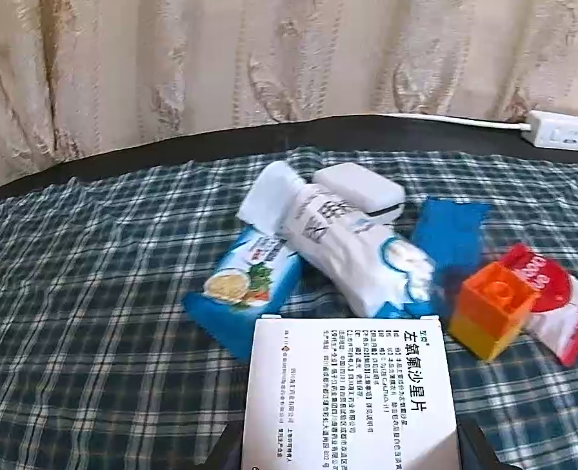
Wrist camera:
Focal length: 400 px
Operator: In terms of distance to the camera, which is greater: pixel (x=564, y=360) or pixel (x=534, y=266)?
Robot: pixel (x=534, y=266)
Operator: Need to know the nearer one: pixel (x=91, y=446) or pixel (x=186, y=185).
Robot: pixel (x=91, y=446)
Operator: Report the depth value at pixel (x=537, y=387). Roughly is fine.
Robot: 175mm
Operator: How much is the distance from pixel (x=564, y=360) to pixel (x=442, y=137)? Roughly is fine.
Robot: 328mm
Operator: What's the distance to pixel (x=281, y=261) from the camera position? Roughly is fine.
Robot: 245mm
Operator: What is the depth value of pixel (x=442, y=137)? Roughly is fine.
Robot: 446mm
